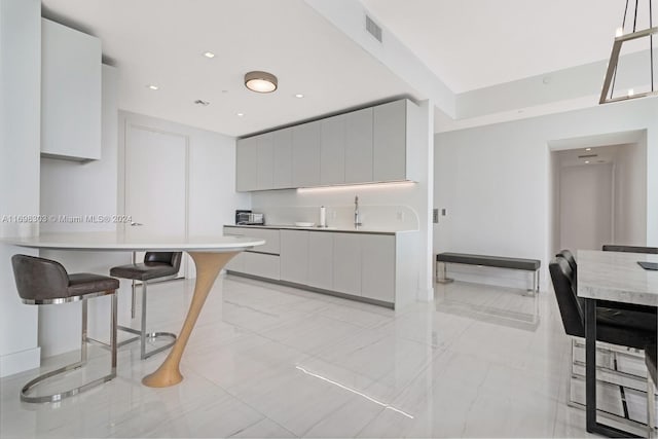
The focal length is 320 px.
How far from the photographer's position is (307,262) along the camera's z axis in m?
4.43

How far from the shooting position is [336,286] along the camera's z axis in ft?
13.5

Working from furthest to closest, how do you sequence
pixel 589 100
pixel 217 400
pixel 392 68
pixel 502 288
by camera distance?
pixel 502 288 > pixel 589 100 > pixel 392 68 > pixel 217 400

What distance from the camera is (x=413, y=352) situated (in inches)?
98.5

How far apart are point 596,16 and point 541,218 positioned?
2.51 metres

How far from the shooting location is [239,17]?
2.39m

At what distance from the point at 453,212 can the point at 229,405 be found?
461 centimetres

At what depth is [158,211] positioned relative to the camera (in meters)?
4.93

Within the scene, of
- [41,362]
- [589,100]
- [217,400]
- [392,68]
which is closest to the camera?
[217,400]

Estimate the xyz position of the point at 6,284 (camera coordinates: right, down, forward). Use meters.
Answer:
(-2.08, 0.42, 2.05)

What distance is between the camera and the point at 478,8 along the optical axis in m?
2.76

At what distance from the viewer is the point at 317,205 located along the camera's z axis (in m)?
5.29

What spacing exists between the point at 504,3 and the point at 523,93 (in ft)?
5.75

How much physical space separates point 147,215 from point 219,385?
3682 mm

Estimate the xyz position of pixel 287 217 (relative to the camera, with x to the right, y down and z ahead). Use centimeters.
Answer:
(-75, -4, 570)

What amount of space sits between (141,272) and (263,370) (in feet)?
3.85

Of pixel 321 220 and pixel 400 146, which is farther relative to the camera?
pixel 321 220

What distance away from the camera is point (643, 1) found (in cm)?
264

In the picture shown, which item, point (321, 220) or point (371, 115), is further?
point (321, 220)

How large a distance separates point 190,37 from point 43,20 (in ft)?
3.19

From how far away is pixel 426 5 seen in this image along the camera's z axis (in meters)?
2.71

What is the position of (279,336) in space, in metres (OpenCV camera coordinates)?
(-0.44, 1.03, 2.79)

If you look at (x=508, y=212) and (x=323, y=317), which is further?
(x=508, y=212)
